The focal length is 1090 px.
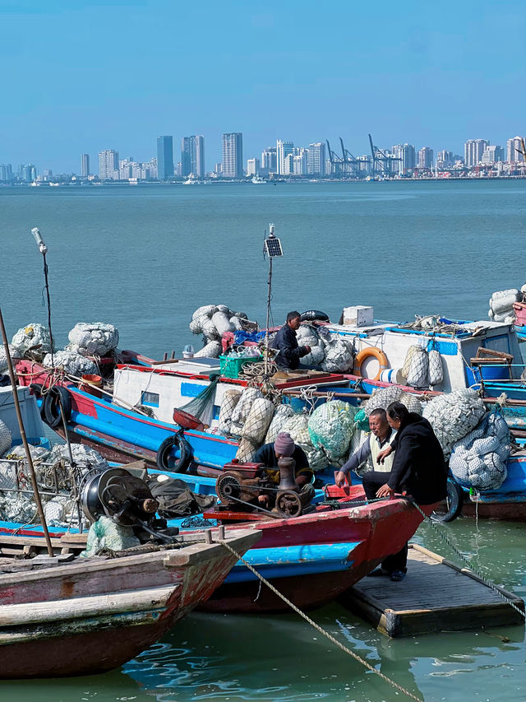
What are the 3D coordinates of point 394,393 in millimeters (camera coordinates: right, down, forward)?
(1888, 616, 15719)

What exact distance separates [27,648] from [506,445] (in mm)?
7470

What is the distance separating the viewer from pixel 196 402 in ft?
57.7

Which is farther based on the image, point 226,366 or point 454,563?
point 226,366

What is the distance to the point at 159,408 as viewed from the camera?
1853cm

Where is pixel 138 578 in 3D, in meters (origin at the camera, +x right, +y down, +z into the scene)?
(-1.10, 2.01, 9.66)

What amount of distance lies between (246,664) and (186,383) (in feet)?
26.0

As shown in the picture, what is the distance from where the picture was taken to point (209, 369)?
18.6m

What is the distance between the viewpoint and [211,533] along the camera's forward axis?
9.90 metres

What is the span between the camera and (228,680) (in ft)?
34.4

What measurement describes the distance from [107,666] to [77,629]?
67cm

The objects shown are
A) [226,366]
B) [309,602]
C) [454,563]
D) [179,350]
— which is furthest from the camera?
[179,350]

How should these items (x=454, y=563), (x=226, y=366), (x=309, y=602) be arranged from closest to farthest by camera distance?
(x=309, y=602)
(x=454, y=563)
(x=226, y=366)

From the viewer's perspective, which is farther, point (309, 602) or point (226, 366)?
point (226, 366)

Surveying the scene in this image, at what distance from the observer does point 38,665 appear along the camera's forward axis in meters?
10.2

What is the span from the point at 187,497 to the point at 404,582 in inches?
101

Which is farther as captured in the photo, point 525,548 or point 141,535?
point 525,548

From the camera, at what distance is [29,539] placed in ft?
37.4

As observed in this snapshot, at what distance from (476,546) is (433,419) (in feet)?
5.86

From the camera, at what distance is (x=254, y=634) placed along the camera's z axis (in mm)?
11328

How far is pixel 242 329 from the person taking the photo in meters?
22.2

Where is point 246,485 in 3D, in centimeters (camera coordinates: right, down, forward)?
(-17, 146, 1189)

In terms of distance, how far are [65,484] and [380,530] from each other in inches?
165
